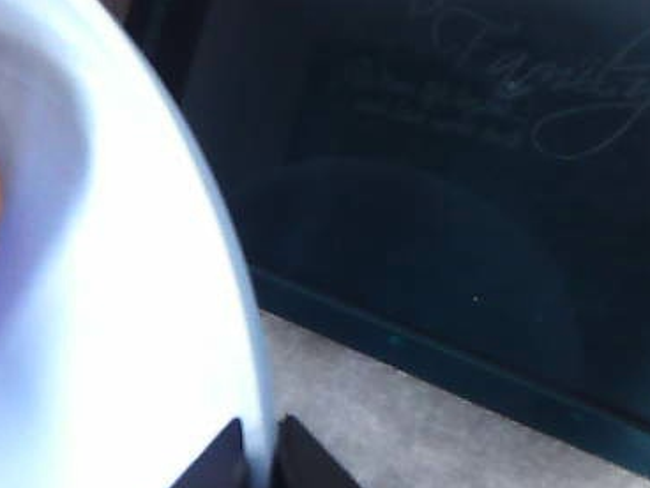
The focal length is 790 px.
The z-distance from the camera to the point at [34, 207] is 142 millimetres.
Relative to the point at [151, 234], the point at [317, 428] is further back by 101 millimetres.
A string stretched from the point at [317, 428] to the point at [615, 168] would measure 106 millimetres.
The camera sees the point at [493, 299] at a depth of 210 millimetres.
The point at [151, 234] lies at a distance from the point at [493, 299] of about 110 millimetres.
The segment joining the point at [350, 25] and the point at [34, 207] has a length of 127 millimetres.
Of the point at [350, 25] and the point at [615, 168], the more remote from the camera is the point at [350, 25].
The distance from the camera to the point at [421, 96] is 225 millimetres.
